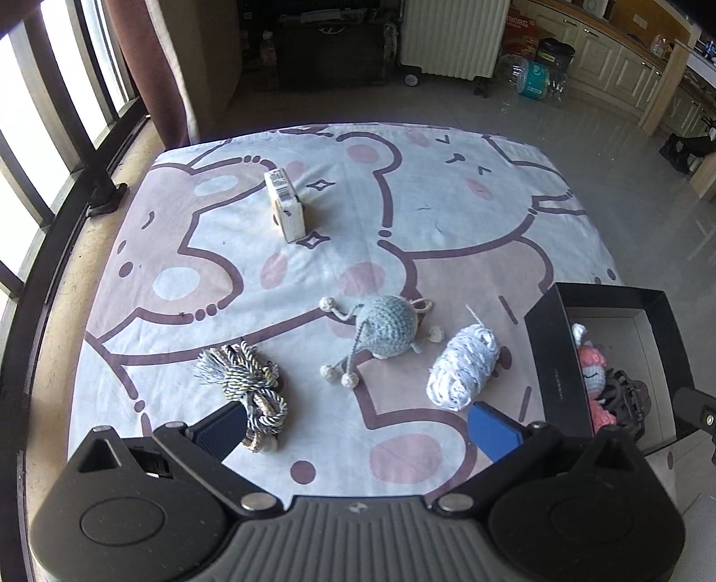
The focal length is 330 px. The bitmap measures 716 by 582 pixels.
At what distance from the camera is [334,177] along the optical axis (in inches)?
16.39

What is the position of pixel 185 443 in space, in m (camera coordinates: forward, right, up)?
(0.081, -0.048, -0.032)

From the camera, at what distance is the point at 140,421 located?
27.1 cm

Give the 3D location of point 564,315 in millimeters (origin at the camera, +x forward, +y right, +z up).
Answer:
(255, 182, 12)

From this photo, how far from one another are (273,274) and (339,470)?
0.207 metres

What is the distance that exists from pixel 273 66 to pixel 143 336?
3.145 ft

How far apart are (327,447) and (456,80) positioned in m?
1.345

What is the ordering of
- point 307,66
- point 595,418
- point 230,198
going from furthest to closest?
point 307,66 → point 230,198 → point 595,418

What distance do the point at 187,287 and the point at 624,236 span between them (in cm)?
98.6

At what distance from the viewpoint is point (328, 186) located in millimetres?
408

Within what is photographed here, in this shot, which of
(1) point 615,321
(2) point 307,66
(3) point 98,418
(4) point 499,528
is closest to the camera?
(4) point 499,528

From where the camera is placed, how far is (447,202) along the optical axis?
0.404m

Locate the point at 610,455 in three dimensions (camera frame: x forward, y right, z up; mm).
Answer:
(74, 75, -38)

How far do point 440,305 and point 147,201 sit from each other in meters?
0.442

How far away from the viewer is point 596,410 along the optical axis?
9.34 inches

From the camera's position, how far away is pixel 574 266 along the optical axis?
370 mm

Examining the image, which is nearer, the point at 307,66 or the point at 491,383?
the point at 491,383

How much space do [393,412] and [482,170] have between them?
0.387 meters

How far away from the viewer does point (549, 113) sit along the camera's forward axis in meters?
0.955

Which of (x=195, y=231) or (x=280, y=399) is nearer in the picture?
(x=280, y=399)

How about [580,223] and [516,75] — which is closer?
[580,223]

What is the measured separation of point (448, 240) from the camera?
0.372 m

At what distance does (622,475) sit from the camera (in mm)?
59
